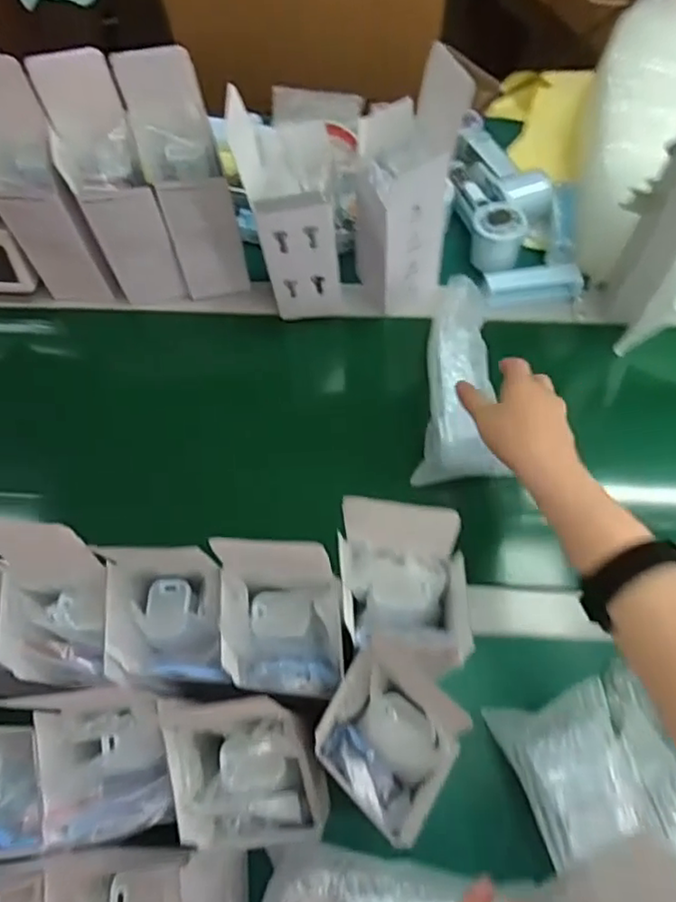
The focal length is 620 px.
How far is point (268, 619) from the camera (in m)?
0.38
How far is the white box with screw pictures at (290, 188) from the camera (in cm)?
62.9
